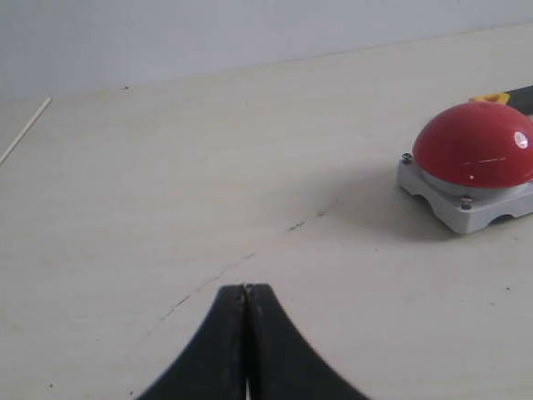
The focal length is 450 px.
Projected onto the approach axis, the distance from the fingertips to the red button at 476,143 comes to 8 inches.
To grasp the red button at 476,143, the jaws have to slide right.
